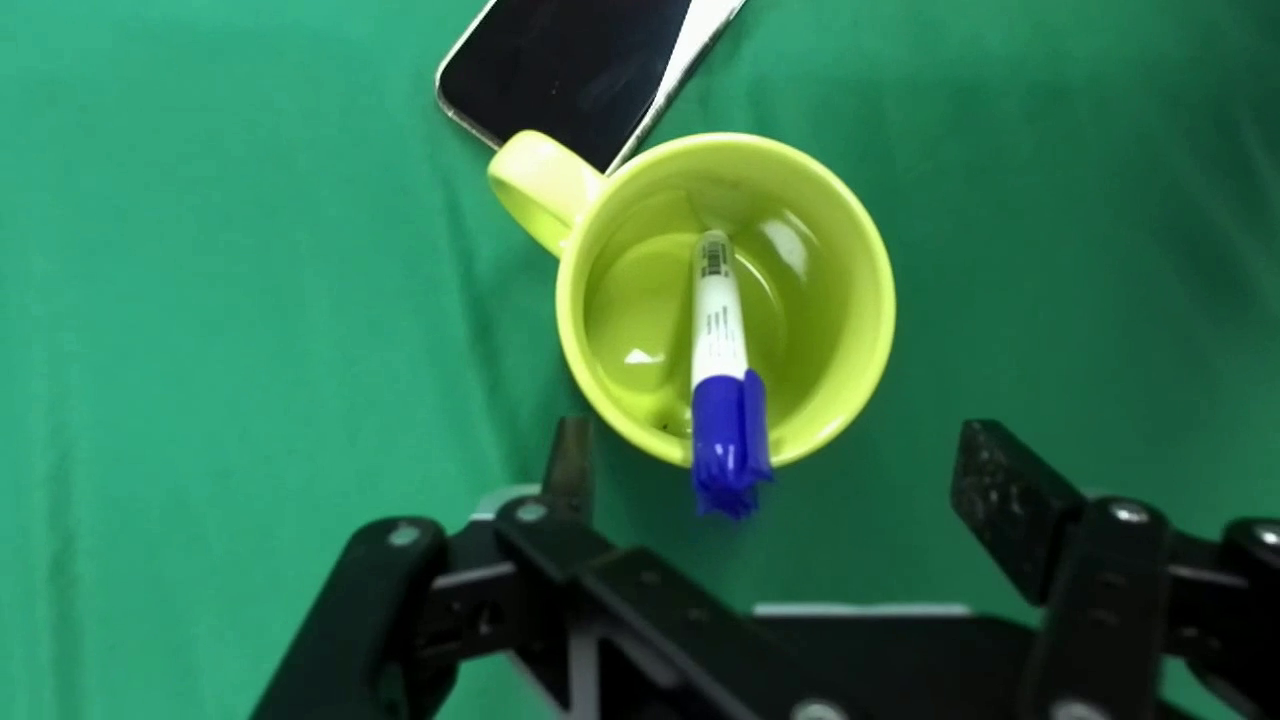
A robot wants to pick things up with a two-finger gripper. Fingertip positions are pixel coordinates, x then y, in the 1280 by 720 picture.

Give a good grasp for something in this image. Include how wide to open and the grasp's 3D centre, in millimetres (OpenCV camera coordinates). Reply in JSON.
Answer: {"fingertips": [[553, 427], [630, 137]], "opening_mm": 86, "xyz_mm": [-15, -24, 209]}

